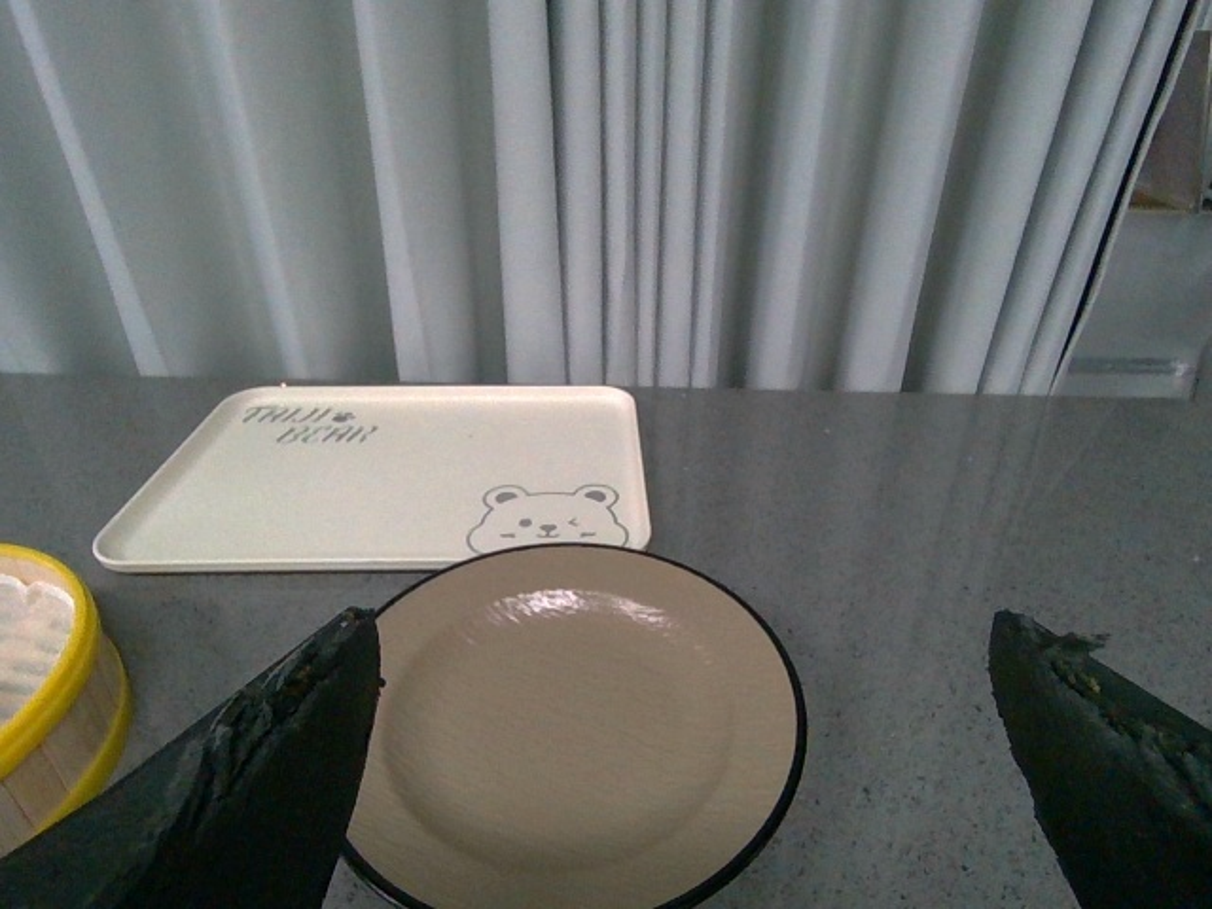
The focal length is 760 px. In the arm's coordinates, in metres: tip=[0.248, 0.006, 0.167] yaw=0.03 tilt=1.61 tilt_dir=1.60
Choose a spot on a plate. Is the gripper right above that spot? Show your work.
Plate: pixel (570, 728)
Where the gripper would land: below the image
Gap right in the image ≈ -0.032 m
Gap up in the image ≈ 0.188 m
Image right, in the arm's axes = (cos(yaw), sin(yaw)) = (cos(0.03), sin(0.03)) = (1.000, 0.030)
Image up, in the arm's axes = (-sin(yaw), cos(yaw)) = (-0.030, 1.000)
Move = gap right · image right + gap up · image up = -0.032 · (1.000, 0.030) + 0.188 · (-0.030, 1.000) = (-0.038, 0.187) m
Target = tip + move = (0.248, 0.006) + (-0.038, 0.187) = (0.210, 0.193) m
Length of the move = √((-0.038)² + 0.187²) = 0.191 m
Lined up (within 0.02 m)? 0.191 ≥ 0.02, so no
